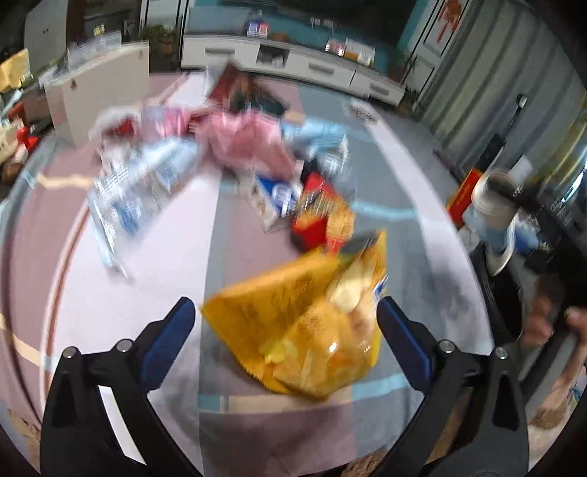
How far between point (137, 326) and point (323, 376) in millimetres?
145

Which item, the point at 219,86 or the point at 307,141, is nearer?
the point at 219,86

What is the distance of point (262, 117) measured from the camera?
0.20m

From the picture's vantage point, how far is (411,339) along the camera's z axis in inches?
2.76

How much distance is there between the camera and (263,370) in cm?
13.7

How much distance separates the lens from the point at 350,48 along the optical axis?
1.50 meters

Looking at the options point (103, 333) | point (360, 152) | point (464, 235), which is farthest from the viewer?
point (464, 235)

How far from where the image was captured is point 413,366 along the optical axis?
0.07 m

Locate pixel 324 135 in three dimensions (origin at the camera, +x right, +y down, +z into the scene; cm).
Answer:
(4.9, -12.9, 26.4)

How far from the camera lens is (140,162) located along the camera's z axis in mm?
174

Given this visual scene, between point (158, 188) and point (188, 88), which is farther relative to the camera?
point (188, 88)

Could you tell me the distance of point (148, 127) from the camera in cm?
20.9

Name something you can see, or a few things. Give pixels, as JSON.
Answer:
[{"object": "yellow chip bag", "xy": [305, 330]}]

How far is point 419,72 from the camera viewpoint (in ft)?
5.43

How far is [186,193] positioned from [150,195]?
4.4 cm

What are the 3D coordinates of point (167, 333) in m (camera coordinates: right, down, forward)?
(-0.048, 0.039, 0.076)

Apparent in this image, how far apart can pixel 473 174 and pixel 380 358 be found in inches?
51.24

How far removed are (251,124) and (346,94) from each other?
202.5 cm
